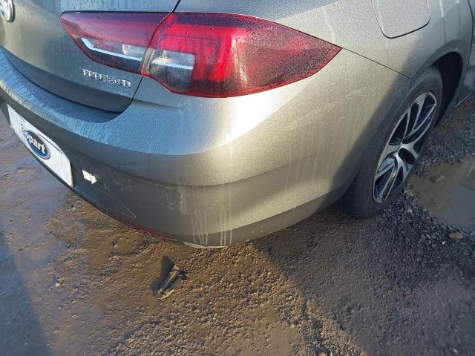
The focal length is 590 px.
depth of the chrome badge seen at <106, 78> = 5.2 ft
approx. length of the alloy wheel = 1.5 ft
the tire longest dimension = 1.9 ft
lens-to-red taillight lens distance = 4.8 ft
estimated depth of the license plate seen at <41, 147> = 6.1 ft
